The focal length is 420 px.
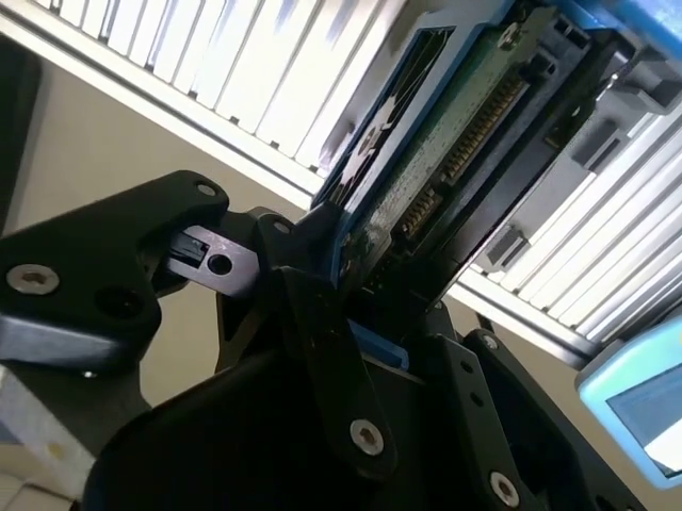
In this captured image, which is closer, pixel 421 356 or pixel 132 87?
pixel 421 356

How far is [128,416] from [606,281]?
0.46 m

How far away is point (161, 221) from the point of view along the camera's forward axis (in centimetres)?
9.2

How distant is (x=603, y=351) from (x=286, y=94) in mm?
400

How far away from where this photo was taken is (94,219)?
0.273 ft

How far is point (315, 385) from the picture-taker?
2.78 inches

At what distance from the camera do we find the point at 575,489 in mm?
84

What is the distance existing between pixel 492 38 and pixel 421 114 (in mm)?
26

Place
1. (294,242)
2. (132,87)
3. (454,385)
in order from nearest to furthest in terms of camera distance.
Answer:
(454,385) → (294,242) → (132,87)

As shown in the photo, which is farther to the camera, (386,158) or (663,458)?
(663,458)

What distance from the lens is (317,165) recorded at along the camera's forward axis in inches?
15.42

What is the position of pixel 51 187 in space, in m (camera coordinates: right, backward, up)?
(-0.928, -1.349, 0.212)

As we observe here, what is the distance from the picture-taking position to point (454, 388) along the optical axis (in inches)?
3.51

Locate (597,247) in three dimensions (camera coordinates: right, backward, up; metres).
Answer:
(0.244, -0.396, 0.006)

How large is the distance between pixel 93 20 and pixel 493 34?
0.37 meters

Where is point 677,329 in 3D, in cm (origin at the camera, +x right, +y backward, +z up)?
(31.0, -38.3, -7.0)

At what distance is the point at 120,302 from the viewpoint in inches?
2.89

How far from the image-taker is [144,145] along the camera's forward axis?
1246mm

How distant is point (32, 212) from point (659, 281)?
1.68 meters

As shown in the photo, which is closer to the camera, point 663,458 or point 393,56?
point 393,56

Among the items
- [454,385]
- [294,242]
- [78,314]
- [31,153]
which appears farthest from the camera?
[31,153]

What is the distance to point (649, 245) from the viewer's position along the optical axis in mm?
389

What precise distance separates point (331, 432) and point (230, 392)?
1.9 cm
